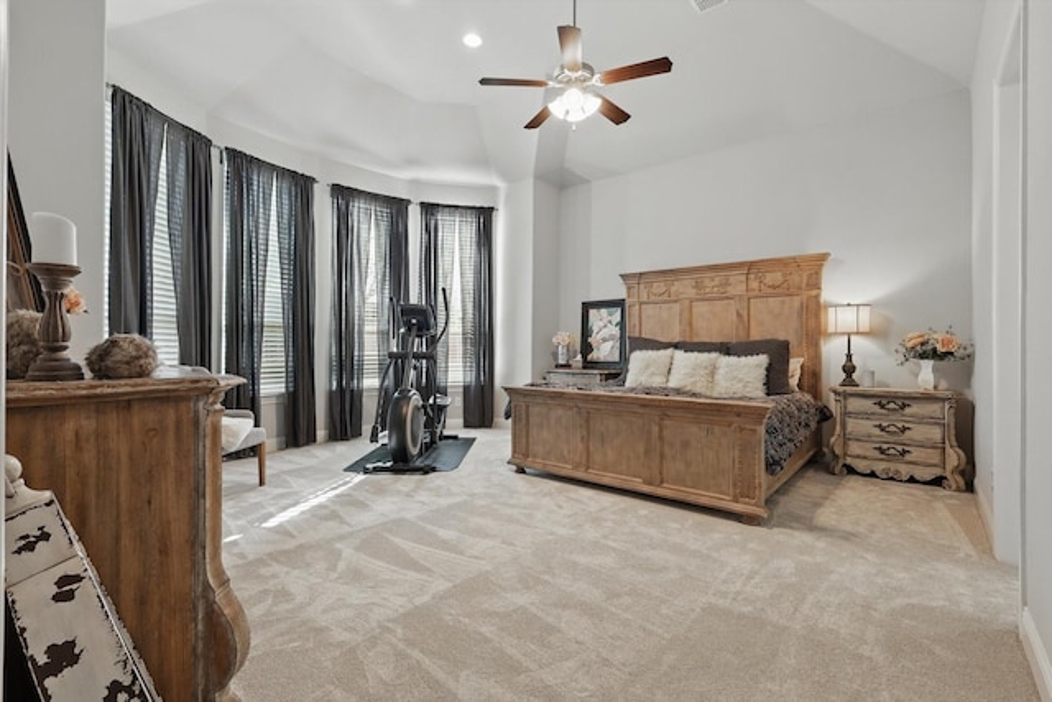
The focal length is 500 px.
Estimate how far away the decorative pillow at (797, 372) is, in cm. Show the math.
Edge pixels: (797, 357), (793, 391)
Actual size ≈ 32.9 cm
Size in the image = sqrt((797 - 793)^2 + (391 - 357)^2) = 34 px
Depth = focal length * actual size / size in the image = 500 * 32.9 / 34 = 483.8 cm
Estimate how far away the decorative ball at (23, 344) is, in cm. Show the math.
Edge pixels: (24, 309), (22, 379)
Actual size ≈ 17.0 cm
Size in the image = sqrt((24 - 22)^2 + (379 - 309)^2) = 70 px
Depth = focal length * actual size / size in the image = 500 * 17.0 / 70 = 121.4 cm
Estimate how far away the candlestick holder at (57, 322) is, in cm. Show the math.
Edge pixels: (55, 263), (54, 381)
Actual size ≈ 28.0 cm
Size in the image = sqrt((55 - 54)^2 + (381 - 263)^2) = 118 px
Depth = focal length * actual size / size in the image = 500 * 28.0 / 118 = 118.6 cm
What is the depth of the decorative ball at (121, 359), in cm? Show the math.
Edge pixels: (84, 359), (158, 356)
Actual size ≈ 18.5 cm
Size in the image = sqrt((158 - 84)^2 + (359 - 356)^2) = 74 px
Depth = focal length * actual size / size in the image = 500 * 18.5 / 74 = 125.0 cm
